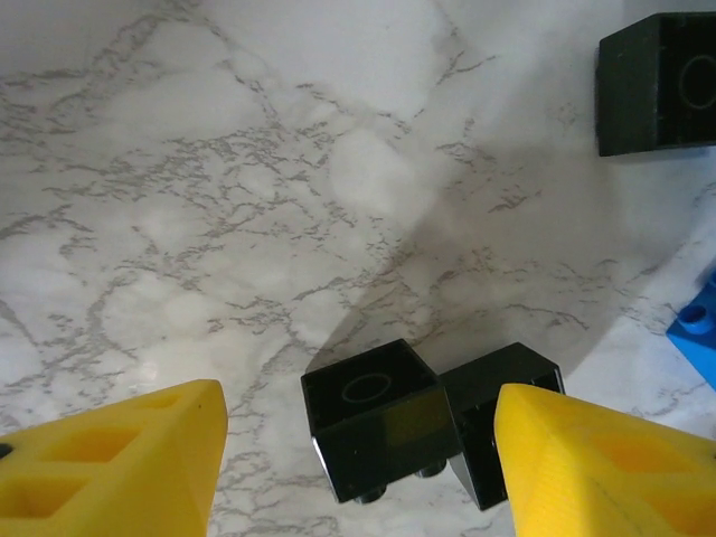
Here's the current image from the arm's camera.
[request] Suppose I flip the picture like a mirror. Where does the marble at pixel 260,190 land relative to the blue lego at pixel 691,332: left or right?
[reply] Right
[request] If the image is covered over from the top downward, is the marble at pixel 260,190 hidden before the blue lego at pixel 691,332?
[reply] Yes
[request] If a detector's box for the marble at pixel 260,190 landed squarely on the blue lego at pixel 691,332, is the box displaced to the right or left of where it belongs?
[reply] Right
